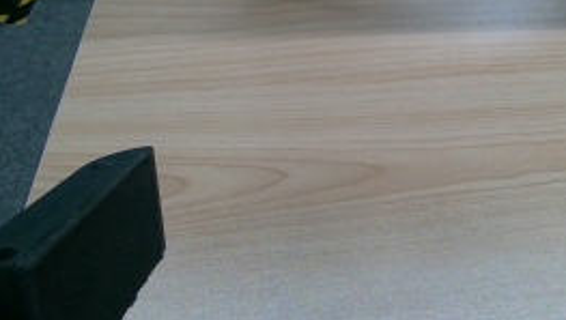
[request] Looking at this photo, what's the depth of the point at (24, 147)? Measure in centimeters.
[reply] Maybe 117.2 centimeters.
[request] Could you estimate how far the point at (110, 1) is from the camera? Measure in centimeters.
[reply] It's roughly 32.0 centimeters from the lens.
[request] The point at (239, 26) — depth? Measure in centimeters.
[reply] Somewhere near 30.4 centimeters.
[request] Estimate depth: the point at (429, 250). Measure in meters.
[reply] Approximately 0.202 meters.
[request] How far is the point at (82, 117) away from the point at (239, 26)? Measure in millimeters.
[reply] I get 112 millimeters.
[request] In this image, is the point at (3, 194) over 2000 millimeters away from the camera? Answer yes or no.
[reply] No
